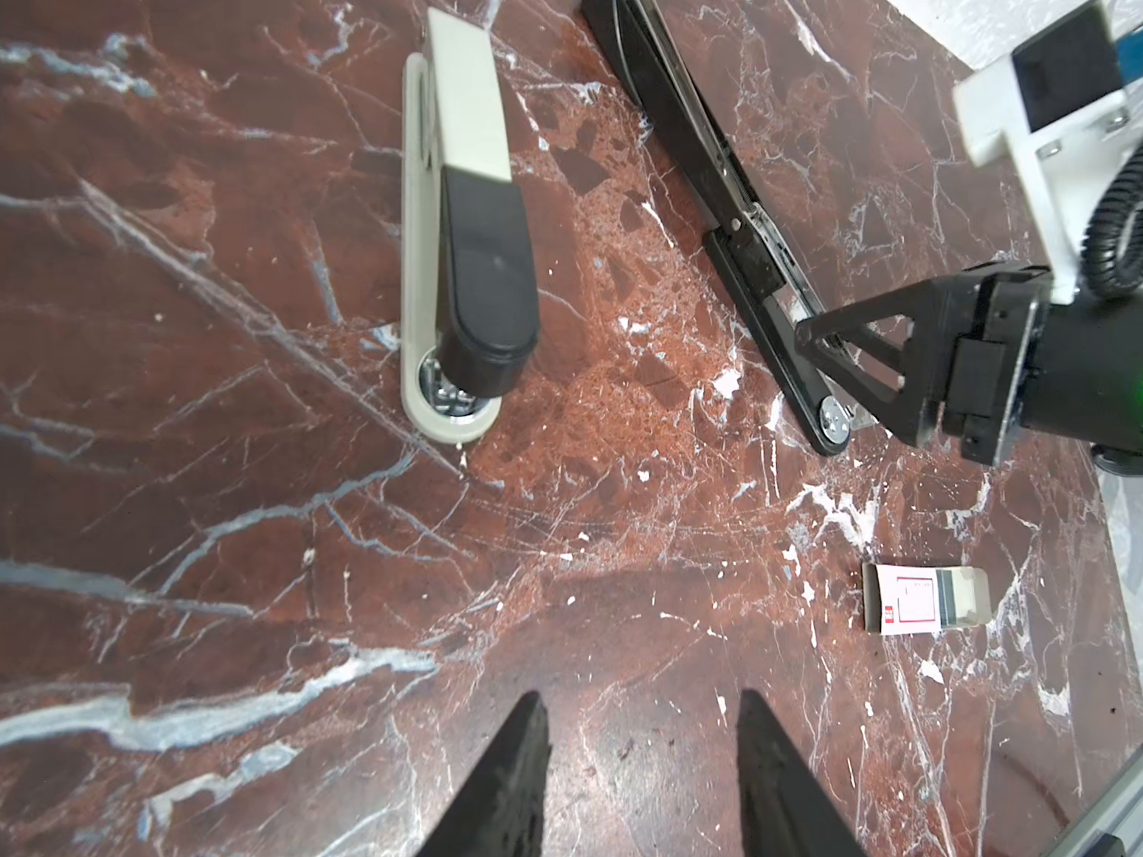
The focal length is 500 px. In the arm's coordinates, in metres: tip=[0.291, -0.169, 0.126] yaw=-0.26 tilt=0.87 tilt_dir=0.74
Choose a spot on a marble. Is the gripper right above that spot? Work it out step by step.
Marble: pixel (257, 599)
Where the gripper would land: (470, 644)
Gap right in the image ≈ -0.068 m
Gap up in the image ≈ 0.018 m
Image right, in the arm's axes = (cos(yaw), sin(yaw)) = (cos(-0.26), sin(-0.26)) = (0.966, -0.257)
Image up, in the arm's axes = (-sin(yaw), cos(yaw)) = (0.257, 0.966)
Move = gap right × image right + gap up × image up = -0.068 × (0.966, -0.257) + 0.018 × (0.257, 0.966) = (-0.061, 0.035) m
New position = tip + move = (0.291, -0.169) + (-0.061, 0.035) = (0.230, -0.134) m
Distance to move = √((-0.061)² + 0.035²) = 0.070 m
Lined up (within 0.02 m)? 0.070 ≥ 0.02, so no
